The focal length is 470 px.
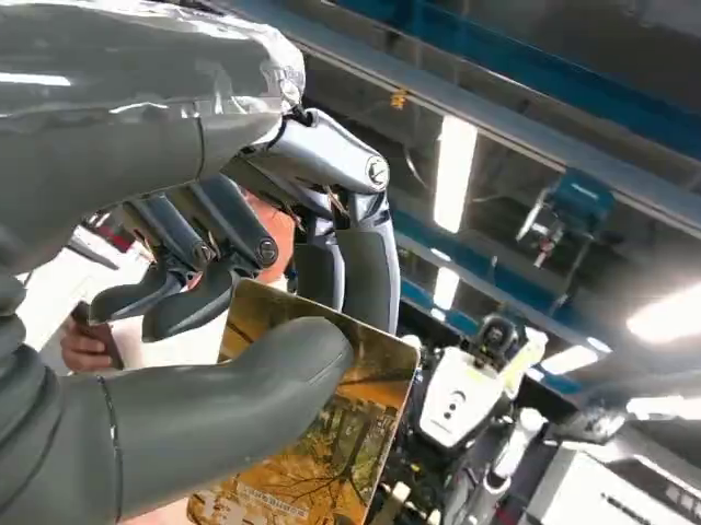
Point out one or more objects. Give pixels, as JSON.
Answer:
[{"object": "card", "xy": [320, 438]}]

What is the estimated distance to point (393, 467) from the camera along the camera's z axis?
75.20 inches

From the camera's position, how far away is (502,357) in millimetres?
1950

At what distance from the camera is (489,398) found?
1.845 m

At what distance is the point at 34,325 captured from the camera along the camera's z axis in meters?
0.563

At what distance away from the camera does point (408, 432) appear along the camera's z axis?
1929 mm

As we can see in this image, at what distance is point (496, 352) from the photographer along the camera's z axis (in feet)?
6.454
